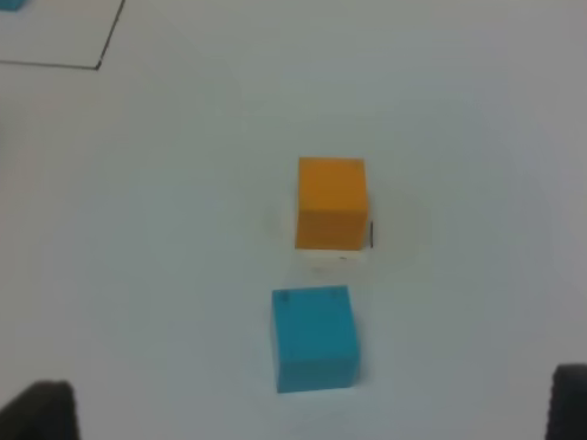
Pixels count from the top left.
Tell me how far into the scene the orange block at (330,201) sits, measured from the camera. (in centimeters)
about 41.0 cm
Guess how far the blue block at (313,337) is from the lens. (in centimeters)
about 35.7 cm
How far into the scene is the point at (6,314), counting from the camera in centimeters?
about 39.9 cm
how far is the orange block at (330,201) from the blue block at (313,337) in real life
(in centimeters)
about 8.8 cm
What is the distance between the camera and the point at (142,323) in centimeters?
about 39.8 cm
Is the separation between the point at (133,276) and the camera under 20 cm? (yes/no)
no
